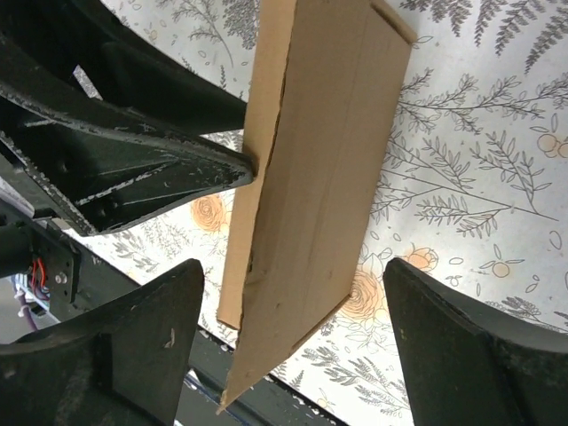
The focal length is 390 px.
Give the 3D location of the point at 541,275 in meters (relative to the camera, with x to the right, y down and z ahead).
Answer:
(0.149, 0.036, 0.216)

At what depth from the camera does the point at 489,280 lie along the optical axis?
231 mm

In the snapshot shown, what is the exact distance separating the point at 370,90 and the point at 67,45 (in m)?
0.145

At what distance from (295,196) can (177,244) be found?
0.233 meters

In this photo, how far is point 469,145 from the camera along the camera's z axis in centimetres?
22.4

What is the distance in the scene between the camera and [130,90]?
0.194 metres

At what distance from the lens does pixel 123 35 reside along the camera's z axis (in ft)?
0.599

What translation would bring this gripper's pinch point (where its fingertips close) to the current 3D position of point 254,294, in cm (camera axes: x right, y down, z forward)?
(-1.6, 1.3, 0.6)

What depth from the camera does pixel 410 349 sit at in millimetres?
114

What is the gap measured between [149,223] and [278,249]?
0.838 feet

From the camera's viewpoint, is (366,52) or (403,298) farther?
(366,52)

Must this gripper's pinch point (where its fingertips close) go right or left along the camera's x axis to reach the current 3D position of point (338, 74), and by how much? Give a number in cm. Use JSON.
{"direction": "right", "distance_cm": 1.9}

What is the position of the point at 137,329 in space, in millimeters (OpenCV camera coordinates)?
(-34, 27, 89)

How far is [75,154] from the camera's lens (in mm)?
170

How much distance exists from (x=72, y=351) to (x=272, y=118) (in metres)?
0.093

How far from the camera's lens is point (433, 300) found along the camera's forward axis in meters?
0.096

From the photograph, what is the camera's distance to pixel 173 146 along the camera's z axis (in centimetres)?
15.7

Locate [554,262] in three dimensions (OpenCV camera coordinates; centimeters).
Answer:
(15.4, 2.8, 21.1)

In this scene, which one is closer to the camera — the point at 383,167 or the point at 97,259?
the point at 383,167

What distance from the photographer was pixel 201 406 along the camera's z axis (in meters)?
0.384

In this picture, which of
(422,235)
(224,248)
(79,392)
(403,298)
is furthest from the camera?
(224,248)

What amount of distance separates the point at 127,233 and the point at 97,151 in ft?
0.832

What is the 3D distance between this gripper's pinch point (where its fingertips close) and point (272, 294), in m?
0.028

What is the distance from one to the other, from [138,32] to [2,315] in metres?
0.503

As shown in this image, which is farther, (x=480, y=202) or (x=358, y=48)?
(x=480, y=202)

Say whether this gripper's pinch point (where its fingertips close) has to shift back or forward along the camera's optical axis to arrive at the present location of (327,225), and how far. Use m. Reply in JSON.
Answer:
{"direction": "forward", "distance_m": 0.054}

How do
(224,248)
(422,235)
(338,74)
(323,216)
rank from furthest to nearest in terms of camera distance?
(224,248) → (422,235) → (323,216) → (338,74)
